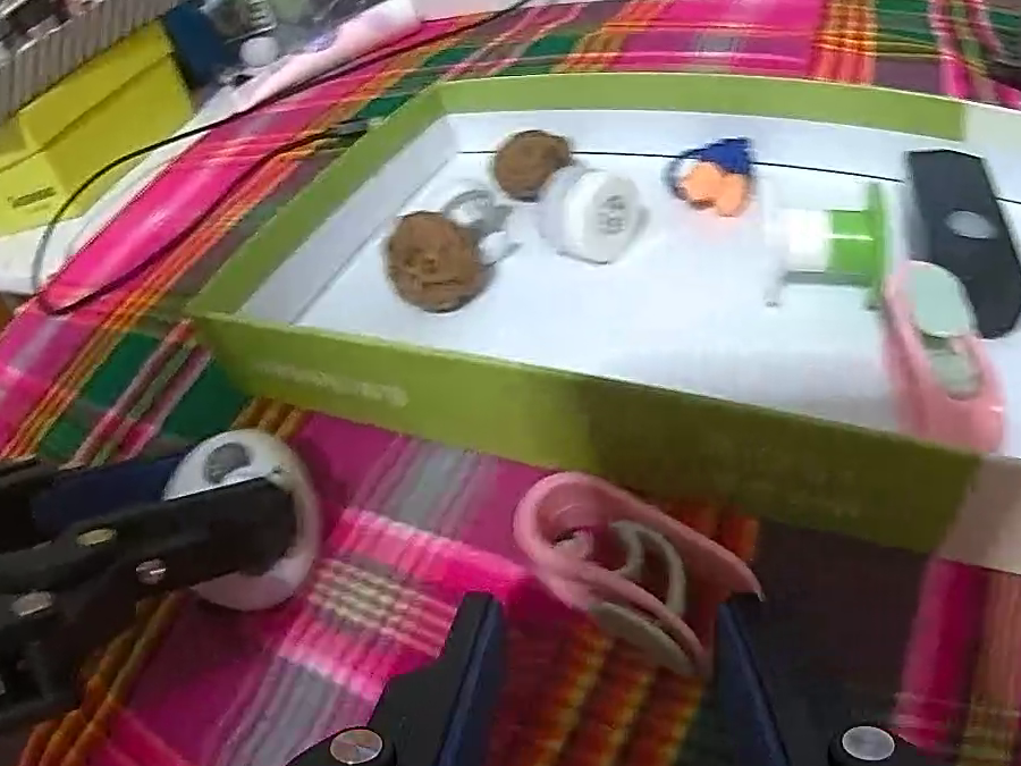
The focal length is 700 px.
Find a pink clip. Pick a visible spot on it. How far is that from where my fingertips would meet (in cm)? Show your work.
Where the fingertips would meet: at (609, 628), depth ≈ 12.9 cm
Pink clip: at (554, 523), depth ≈ 13.6 cm
Forward = object depth - fingertip depth = 13.6 - 12.9 = 0.7 cm
Right of the fingertips ≈ -1.1 cm
Down from the fingertips ≈ -1.9 cm
Straight-line distance = sqrt(forward^2 + right^2 + down^2) = sqrt(0.7^2 + (-1.1)^2 + (-1.9)^2) = 2.3 cm
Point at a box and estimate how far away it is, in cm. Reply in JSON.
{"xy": [636, 400], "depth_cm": 12.5}
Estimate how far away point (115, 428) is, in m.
0.21
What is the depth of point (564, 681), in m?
0.13
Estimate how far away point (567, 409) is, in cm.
13.6
